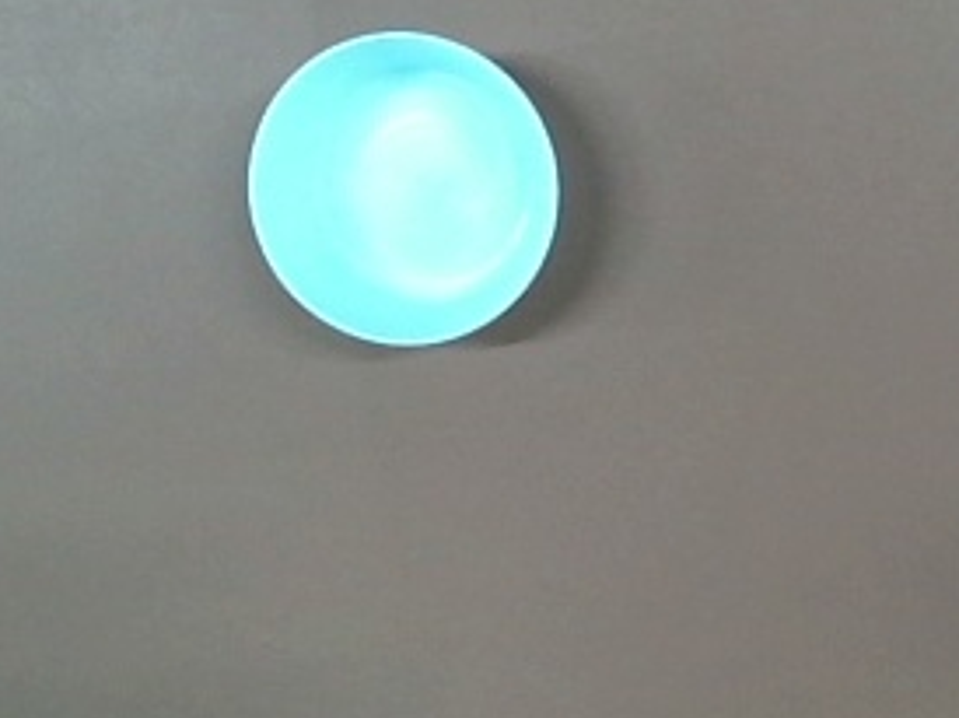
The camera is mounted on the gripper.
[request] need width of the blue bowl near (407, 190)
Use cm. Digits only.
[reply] 12.1
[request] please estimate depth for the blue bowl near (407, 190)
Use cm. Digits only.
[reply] 56.0
